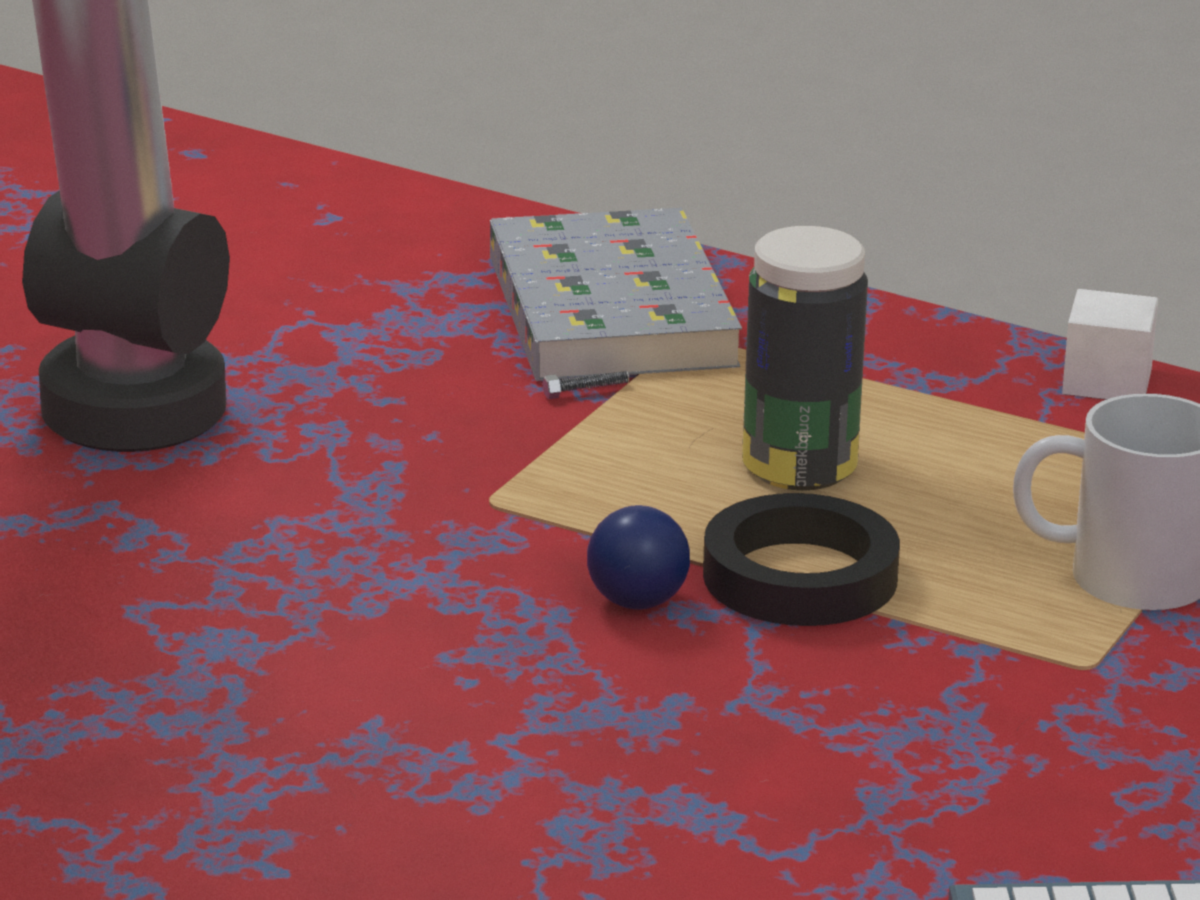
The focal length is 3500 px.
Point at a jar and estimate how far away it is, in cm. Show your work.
Position in the image: (804, 357)
Edges: (800, 489), (810, 226)
Size in pixels = √((810 − 800)² + (489 − 226)²) = 263 px
Actual size ≈ 15.3 cm
Depth = focal length × actual size ÷ size in pixels = 3500 × 15.3 ÷ 263 = 203.6 cm
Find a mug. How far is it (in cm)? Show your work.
Position in the image: (1129, 501)
Edges: (1106, 400), (1106, 601)
Size in pixels = 601 − 400 = 201 px
Actual size ≈ 11.1 cm
Depth = focal length × actual size ÷ size in pixels = 3500 × 11.1 ÷ 201 = 193.3 cm
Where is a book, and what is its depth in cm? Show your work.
Position in the image: (613, 293)
Edges: (506, 300), (720, 286)
Size in pixels = √((720 − 506)² + (300 − 286)²) = 214 px
Actual size ≈ 13.7 cm
Depth = focal length × actual size ÷ size in pixels = 3500 × 13.7 ÷ 214 = 224.1 cm
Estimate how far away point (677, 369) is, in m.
2.18
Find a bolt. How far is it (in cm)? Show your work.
Position in the image: (579, 383)
Edges: (543, 387), (628, 382)
Size in pixels = √((628 − 543)² + (387 − 382)²) = 85 px
Actual size ≈ 5.5 cm
Depth = focal length × actual size ÷ size in pixels = 3500 × 5.5 ÷ 85 = 226.5 cm
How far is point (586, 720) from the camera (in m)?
1.82
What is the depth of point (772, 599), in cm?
189.8
